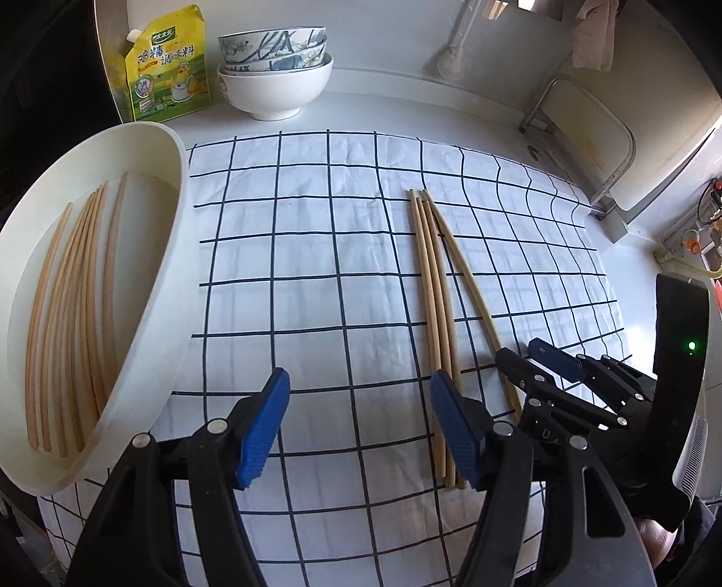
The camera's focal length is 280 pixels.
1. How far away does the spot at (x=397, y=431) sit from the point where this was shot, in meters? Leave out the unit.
0.158
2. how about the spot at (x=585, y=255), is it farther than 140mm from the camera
yes
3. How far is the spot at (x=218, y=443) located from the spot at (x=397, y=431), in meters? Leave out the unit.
0.119
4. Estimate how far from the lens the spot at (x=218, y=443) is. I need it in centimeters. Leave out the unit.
6.6
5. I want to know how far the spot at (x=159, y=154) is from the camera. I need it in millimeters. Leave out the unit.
152
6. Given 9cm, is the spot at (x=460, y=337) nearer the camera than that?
no
